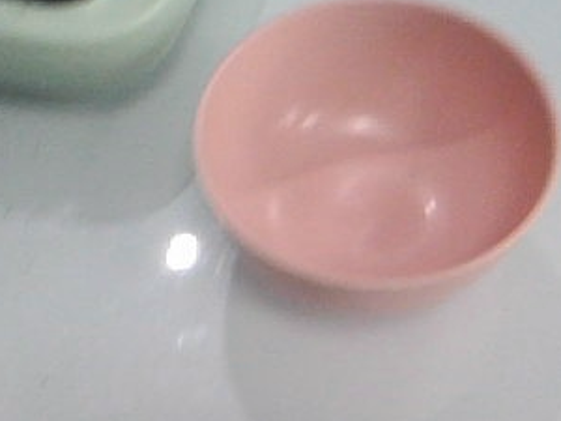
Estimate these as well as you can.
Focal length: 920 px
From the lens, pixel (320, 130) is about fifteen inches away.
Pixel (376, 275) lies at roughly fourteen inches from the camera.
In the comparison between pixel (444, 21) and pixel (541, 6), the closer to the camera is pixel (444, 21).
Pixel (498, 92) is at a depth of fifteen inches.
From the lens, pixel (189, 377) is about fourteen inches away.
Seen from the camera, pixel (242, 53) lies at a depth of fourteen inches.
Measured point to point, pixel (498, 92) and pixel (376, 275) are four inches apart.
